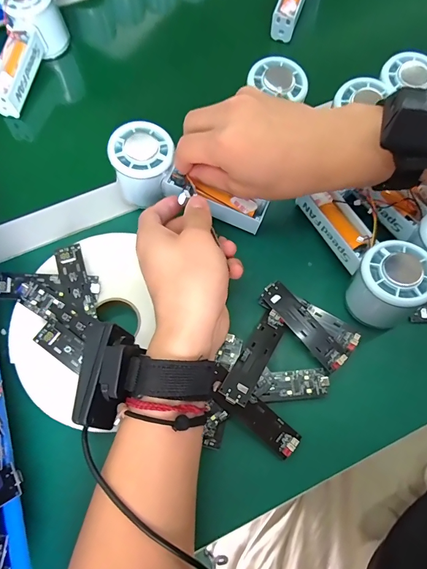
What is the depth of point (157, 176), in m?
0.308
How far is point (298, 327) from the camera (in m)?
0.307
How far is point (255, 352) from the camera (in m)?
0.290
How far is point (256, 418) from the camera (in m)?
0.274
